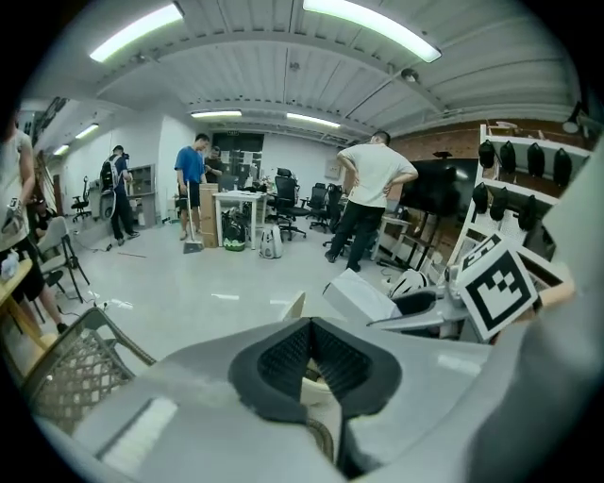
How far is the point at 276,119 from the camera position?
9.950 feet

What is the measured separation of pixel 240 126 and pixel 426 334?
17.598ft

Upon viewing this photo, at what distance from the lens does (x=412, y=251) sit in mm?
1831

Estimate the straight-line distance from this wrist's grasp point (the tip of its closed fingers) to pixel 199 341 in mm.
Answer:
1082

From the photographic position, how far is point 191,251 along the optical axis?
161.8 centimetres

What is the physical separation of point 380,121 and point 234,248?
155.16 inches

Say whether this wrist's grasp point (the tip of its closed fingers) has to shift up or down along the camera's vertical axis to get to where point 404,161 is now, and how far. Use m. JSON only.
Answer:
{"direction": "up", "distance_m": 0.955}

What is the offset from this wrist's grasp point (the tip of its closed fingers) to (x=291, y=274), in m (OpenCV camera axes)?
(-0.179, 0.269, 1.468)

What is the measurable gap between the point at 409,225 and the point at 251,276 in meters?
2.533

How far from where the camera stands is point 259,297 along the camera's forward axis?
3.905 feet

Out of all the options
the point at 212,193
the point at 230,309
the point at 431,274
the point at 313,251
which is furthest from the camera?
the point at 313,251

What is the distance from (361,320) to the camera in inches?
6.99

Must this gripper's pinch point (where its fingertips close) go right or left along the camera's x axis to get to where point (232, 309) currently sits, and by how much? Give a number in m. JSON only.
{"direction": "left", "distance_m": 0.594}

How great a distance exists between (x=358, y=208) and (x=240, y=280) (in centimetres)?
149.2

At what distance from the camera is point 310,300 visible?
4.167ft

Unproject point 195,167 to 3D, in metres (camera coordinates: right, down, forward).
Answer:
(-1.618, -1.159, 1.627)

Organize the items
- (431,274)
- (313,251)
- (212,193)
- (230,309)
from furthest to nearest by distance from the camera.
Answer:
(313,251)
(212,193)
(431,274)
(230,309)

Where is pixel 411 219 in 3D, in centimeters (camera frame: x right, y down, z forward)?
(178.4, -45.9, 207.9)

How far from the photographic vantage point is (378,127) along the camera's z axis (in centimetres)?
270.3

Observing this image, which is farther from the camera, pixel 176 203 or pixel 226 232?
pixel 176 203

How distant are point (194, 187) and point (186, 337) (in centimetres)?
209.7

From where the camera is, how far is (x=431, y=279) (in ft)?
4.352

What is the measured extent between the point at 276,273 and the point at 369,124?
3.945m

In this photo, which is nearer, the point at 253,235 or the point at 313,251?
the point at 253,235

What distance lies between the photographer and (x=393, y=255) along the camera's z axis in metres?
2.342

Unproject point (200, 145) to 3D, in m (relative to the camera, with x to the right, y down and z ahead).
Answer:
(-1.504, -1.434, 1.504)

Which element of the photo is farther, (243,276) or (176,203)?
(176,203)
